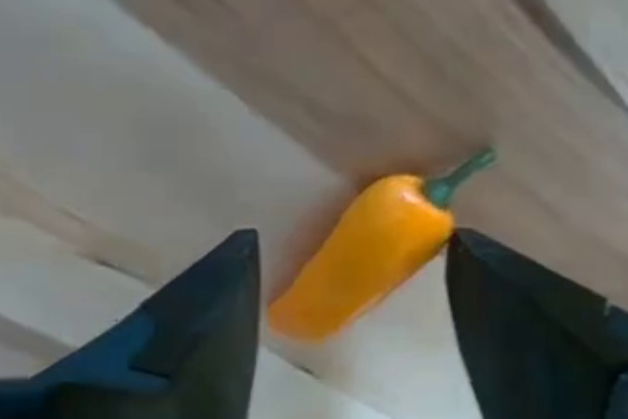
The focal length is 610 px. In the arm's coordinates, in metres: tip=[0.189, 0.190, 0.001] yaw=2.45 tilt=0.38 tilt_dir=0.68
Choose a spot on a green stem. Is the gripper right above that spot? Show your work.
Green stem: pixel (443, 187)
Where the gripper would land: (366, 251)
Gap right in the picture ≈ 0.012 m
Gap up in the picture ≈ 0.010 m
Picture right, in the arm's axes = (cos(yaw), sin(yaw)) = (cos(2.45), sin(2.45)) = (-0.770, 0.638)
Picture up, in the arm's axes = (-sin(yaw), cos(yaw)) = (-0.638, -0.770)
Move = gap right * picture right + gap up * picture up = 0.012 * (-0.770, 0.638) + 0.010 * (-0.638, -0.770) = (-0.016, 0.000) m
New position = tip + move = (0.189, 0.190) + (-0.016, 0.000) = (0.173, 0.190) m
Length of the move = sqrt((-0.016)^2 + 0.000^2) = 0.016 m
Lined up (within 0.02 m)? 0.016 < 0.02, so yes
